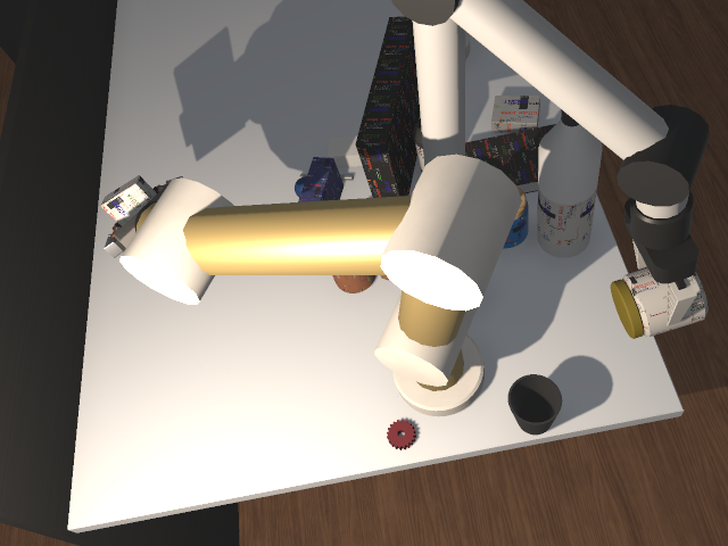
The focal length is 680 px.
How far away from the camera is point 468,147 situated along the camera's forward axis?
128.1cm

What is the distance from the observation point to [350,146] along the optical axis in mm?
1336

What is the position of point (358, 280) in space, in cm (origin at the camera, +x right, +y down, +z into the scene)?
(-0.9, 1.3, 116.6)

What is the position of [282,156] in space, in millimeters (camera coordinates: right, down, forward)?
(-169, -241, 1407)

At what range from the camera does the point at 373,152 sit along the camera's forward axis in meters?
1.126

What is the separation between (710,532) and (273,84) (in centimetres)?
144.5

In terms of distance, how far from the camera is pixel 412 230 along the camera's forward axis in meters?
0.653

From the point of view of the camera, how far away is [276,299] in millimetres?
1233

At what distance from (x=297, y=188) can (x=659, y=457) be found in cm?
113.6

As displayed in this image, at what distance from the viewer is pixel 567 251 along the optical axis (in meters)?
1.139

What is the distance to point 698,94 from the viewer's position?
2.230 metres

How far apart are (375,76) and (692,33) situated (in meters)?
1.700

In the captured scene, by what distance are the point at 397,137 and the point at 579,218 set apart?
1.098ft

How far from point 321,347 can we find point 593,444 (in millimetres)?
934

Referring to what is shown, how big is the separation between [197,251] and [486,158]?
0.651 meters

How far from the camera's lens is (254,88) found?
5.019ft

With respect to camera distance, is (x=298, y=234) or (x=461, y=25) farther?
(x=298, y=234)

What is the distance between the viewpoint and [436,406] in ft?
3.395

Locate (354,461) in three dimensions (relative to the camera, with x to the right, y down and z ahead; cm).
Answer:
(-1.5, 29.2, 105.4)
